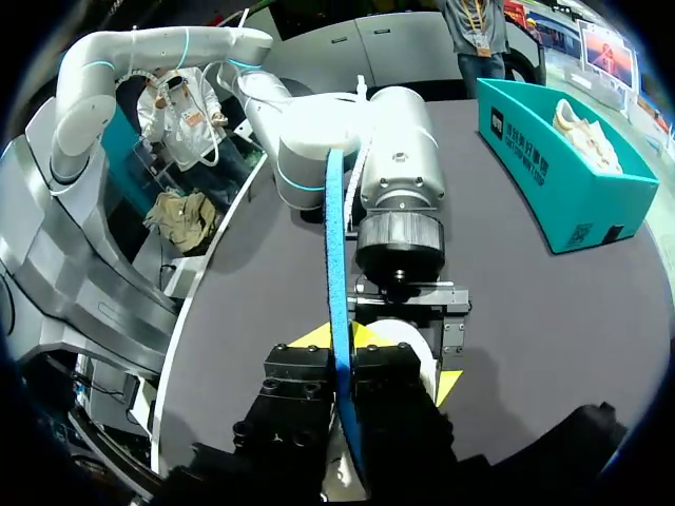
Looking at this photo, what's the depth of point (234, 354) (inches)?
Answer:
10.5in
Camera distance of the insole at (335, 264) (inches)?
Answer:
3.5in
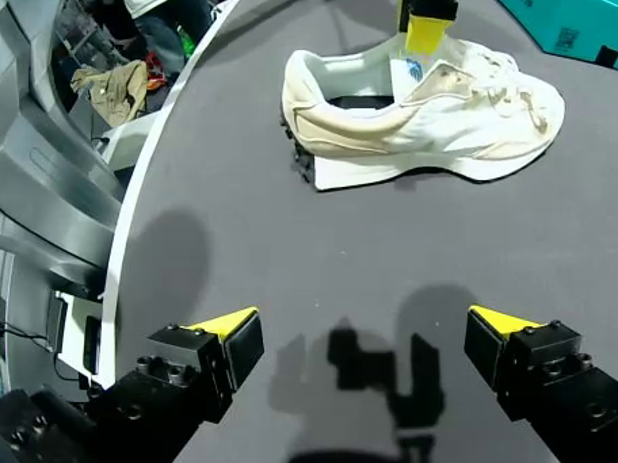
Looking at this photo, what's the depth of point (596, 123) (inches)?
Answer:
8.4in
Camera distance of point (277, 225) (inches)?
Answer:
10.7in
